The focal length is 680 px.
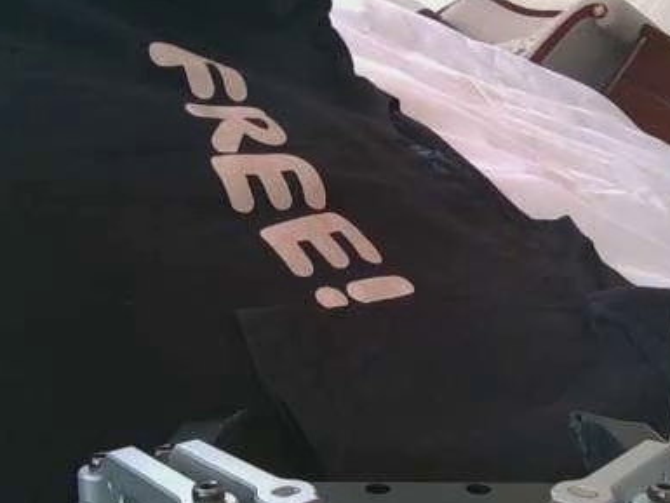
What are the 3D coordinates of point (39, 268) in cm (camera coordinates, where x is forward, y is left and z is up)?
(21.4, 9.0, -0.5)

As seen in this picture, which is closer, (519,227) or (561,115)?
(519,227)

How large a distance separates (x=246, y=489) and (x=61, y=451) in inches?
2.33

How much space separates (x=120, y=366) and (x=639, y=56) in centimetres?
308.5

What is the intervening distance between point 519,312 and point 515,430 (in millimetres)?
90

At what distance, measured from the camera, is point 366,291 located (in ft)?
0.937

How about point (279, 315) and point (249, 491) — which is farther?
point (279, 315)

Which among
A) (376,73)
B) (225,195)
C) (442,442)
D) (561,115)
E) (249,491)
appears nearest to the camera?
(249,491)

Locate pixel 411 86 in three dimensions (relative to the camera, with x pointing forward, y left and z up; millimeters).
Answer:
(628, -71, 152)

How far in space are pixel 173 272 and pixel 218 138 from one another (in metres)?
0.097

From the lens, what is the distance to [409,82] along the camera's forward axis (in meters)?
0.638

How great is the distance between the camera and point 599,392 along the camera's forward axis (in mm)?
289

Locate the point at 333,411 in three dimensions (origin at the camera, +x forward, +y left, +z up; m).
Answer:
(0.215, 0.000, -0.051)

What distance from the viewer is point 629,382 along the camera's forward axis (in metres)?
0.306

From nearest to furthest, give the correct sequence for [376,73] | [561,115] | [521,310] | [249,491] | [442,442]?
[249,491], [442,442], [521,310], [376,73], [561,115]

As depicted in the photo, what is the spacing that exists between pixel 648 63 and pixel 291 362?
3.017 m

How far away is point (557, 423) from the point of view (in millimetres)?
259

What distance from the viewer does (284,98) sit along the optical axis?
15.06 inches

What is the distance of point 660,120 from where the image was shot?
277.7 cm

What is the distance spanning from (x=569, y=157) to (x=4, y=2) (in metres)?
0.569

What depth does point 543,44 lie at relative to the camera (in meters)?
2.839

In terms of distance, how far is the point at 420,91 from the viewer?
62.8 centimetres

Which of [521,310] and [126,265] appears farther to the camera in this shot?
[521,310]
